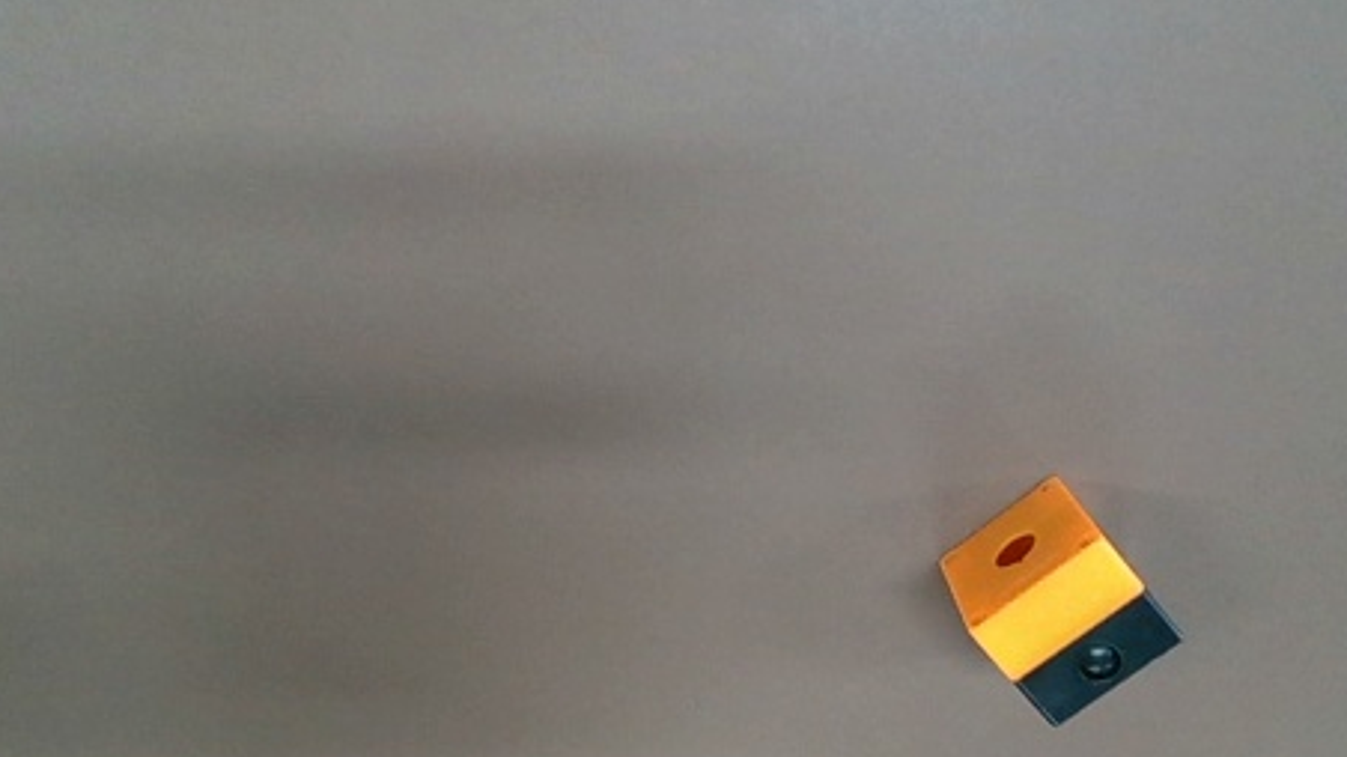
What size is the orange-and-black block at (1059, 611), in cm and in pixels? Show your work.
Real span ≈ 9.3 cm
Opposite edges: (993, 522), (1114, 685)
Apparent span = √((1114 − 993)² + (685 − 522)²) = 203 px
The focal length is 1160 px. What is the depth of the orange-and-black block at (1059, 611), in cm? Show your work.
Distance = focal length × real span ÷ apparent span = 1160 × 9.3 ÷ 203 = 53.1 cm
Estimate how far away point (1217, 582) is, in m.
0.585
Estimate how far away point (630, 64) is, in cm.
50.5
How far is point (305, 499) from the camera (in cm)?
57.0
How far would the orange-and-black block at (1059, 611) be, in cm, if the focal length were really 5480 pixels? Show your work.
Distance = focal length × real span ÷ apparent span = 5480 × 9.3 ÷ 203 = 251.1 cm
